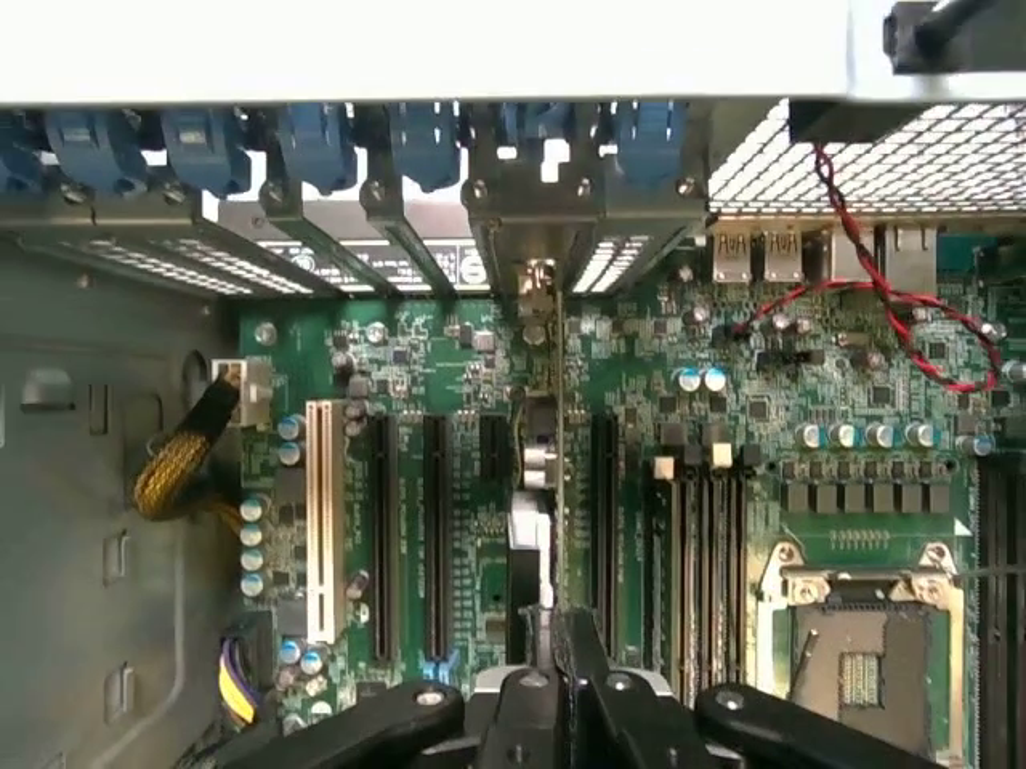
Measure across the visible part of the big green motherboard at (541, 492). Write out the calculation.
Actual span ≈ 27.5 cm
Edges: (243, 476), (977, 517)
Span in the image = sqrt((977 - 243)^2 + (517 - 476)^2) = 735 px
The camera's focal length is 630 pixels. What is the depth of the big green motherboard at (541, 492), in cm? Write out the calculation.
Depth = focal length * actual span / span in the image = 630 * 27.5 / 735 = 23.6 cm
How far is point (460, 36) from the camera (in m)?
0.083
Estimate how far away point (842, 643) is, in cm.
23.2
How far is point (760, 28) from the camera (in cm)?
8.3
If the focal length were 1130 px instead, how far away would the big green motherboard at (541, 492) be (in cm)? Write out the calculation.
Depth = focal length * actual span / span in the image = 1130 * 27.5 / 735 = 42.3 cm
